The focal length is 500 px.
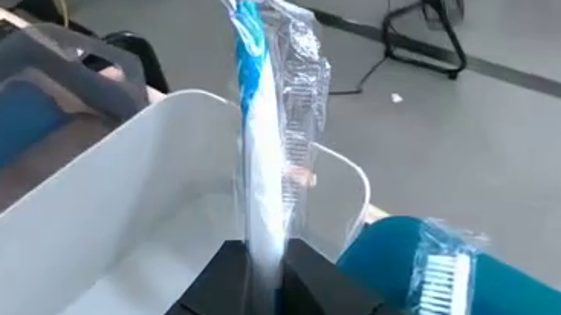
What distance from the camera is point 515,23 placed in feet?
6.17

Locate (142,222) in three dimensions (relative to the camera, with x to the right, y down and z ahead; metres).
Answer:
(-0.088, 0.041, 0.306)

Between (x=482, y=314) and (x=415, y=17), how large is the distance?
6.220 feet

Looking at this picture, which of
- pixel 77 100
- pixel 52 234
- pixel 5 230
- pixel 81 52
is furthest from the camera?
pixel 77 100

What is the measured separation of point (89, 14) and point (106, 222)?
7.933 ft

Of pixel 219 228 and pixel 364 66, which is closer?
pixel 219 228

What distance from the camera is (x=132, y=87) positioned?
334mm

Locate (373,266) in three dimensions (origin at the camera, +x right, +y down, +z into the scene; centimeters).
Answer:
(4.0, 4.9, 22.4)

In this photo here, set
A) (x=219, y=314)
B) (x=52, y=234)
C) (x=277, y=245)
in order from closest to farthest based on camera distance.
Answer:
(x=219, y=314), (x=277, y=245), (x=52, y=234)

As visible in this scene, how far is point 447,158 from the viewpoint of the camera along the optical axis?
145.1 cm

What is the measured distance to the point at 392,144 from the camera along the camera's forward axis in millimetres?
1510

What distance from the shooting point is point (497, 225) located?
1270 mm

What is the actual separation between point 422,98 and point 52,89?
54.54 inches

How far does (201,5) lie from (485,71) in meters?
1.28

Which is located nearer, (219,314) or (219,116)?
(219,314)

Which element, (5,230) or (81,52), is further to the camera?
(81,52)

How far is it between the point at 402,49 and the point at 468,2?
40.5 centimetres

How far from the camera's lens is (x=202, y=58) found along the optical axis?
1972 millimetres

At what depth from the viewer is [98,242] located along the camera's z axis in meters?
0.28

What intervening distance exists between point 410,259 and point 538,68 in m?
1.68

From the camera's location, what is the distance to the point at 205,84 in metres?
1.84

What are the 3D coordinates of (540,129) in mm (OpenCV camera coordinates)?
(728, -78, 1490)

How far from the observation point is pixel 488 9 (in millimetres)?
1970
